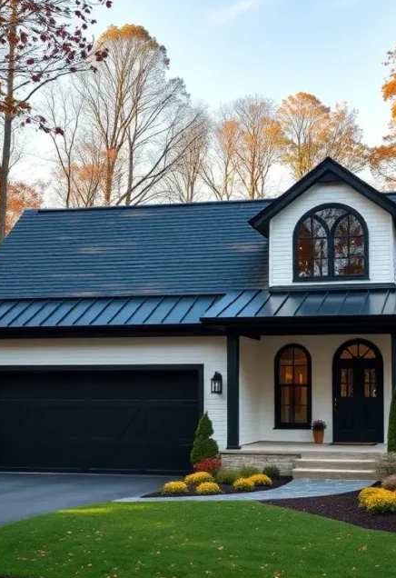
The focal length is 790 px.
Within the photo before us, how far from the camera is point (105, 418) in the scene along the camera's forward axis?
19210 mm

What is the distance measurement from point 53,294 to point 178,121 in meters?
17.7

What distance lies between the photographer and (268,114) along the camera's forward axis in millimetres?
38290

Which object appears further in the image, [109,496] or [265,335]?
[265,335]

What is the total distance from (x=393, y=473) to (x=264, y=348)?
544cm

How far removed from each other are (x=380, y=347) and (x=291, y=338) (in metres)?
2.16

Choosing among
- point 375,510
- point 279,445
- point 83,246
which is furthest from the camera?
point 83,246

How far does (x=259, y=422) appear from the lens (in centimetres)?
1929

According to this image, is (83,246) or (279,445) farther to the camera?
(83,246)

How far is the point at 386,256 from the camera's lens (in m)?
18.3

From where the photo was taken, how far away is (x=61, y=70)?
287 inches

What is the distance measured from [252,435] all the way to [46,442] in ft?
16.9

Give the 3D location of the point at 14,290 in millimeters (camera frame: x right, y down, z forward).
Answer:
(-4992, 45, 21570)

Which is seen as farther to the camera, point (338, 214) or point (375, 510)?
point (338, 214)

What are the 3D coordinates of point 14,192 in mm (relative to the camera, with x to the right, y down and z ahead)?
(-9295, -4869, 40242)

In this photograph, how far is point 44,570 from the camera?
9043 mm

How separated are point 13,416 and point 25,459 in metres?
1.12

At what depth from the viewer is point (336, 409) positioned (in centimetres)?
1869

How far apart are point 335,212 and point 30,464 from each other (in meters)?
9.79

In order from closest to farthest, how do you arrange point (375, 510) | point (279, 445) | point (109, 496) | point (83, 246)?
1. point (375, 510)
2. point (109, 496)
3. point (279, 445)
4. point (83, 246)

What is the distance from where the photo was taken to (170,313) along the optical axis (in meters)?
19.0

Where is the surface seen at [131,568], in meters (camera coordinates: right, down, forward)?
(-0.78, 3.25, 9.02)

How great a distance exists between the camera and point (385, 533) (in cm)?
1055
